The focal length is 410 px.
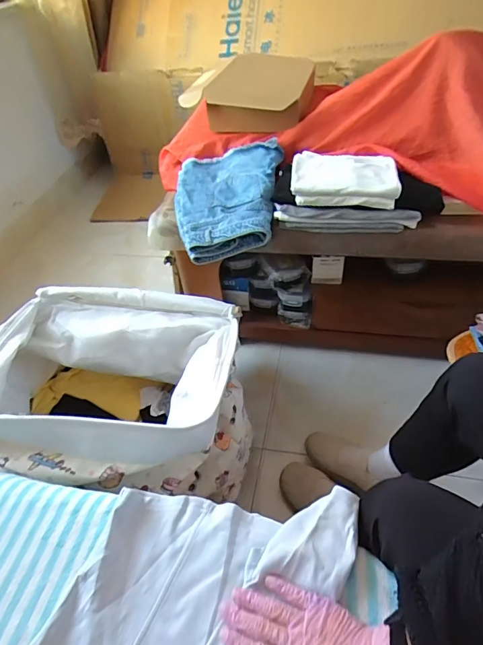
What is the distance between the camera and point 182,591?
47.6cm

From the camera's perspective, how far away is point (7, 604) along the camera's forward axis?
0.49 meters

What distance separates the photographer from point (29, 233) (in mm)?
1687

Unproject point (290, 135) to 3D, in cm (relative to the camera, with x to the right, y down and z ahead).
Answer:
(12.6, -47.7, 105.8)

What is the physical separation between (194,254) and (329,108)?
1.679ft

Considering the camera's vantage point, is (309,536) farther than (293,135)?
No

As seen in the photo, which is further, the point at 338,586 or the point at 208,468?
the point at 208,468

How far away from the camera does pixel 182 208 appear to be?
97.8cm

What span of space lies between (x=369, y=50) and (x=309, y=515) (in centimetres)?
169.8

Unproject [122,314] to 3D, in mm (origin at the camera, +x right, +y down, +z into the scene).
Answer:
(-267, -19, 928)

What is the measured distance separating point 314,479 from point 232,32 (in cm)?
182.1

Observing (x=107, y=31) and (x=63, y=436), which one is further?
(x=107, y=31)

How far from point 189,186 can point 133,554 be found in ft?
2.65

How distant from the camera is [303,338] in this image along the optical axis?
1.24m

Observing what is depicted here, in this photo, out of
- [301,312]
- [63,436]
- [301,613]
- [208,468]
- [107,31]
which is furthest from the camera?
[107,31]

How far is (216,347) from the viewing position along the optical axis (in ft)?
2.65

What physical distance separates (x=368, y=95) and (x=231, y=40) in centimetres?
107.7

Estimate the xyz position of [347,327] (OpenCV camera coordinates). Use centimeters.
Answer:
(30.0, 1.4, 117.2)

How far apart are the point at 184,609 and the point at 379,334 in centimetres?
88.3

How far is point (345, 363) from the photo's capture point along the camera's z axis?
1231mm

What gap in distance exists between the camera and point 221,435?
2.838ft

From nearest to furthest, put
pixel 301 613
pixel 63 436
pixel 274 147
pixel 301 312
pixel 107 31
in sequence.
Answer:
pixel 301 613, pixel 63 436, pixel 274 147, pixel 301 312, pixel 107 31

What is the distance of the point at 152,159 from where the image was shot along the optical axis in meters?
2.12
